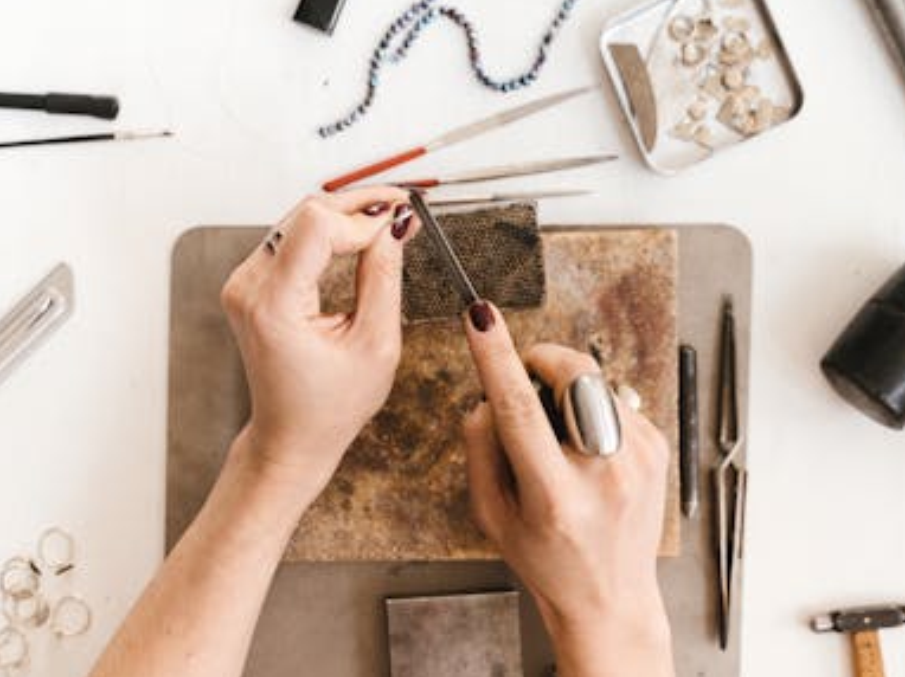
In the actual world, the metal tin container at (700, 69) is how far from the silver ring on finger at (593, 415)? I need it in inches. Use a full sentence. The real-world distance between the metal tin container at (700, 69) and the silver ring on finger at (593, 415) is approximately 7.8 inches.
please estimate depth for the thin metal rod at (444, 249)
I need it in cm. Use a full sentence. Looking through the camera, the thin metal rod at (444, 249) is about 71.5 centimetres away.
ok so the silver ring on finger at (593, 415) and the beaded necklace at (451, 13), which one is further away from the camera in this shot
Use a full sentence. Depth comparison of the silver ring on finger at (593, 415) and the beaded necklace at (451, 13): the farther is the beaded necklace.
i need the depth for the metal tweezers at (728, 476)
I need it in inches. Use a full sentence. The distance between the lens and the metal tweezers at (728, 476) is 30.6 inches.
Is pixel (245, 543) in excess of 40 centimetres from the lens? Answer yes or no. yes
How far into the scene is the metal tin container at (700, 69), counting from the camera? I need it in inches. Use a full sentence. From the lens, the metal tin container at (700, 69) is about 30.6 inches away.
